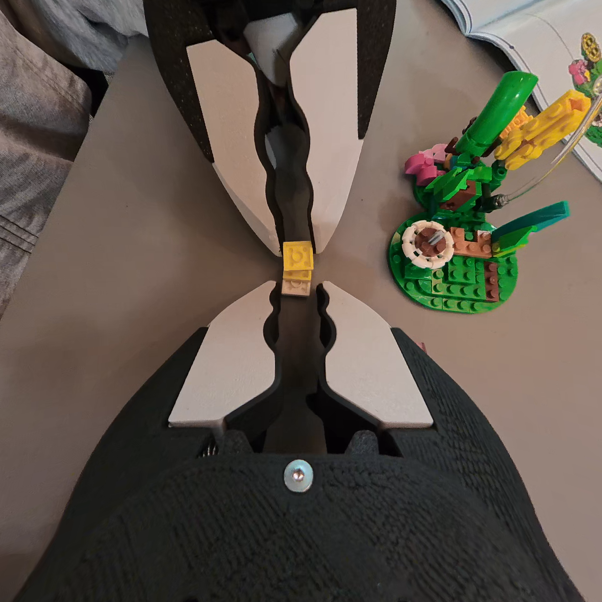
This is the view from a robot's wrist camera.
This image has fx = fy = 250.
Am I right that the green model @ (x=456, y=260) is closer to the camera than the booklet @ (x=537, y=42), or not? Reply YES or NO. YES
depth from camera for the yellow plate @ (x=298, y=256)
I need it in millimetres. Maybe 137 millimetres.
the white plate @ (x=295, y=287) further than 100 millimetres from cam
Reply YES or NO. YES
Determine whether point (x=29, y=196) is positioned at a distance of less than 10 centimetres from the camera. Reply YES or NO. NO
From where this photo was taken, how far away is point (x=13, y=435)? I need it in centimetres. Close to 12.8 centimetres.
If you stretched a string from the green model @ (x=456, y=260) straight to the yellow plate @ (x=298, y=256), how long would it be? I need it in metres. 0.092 metres or so.
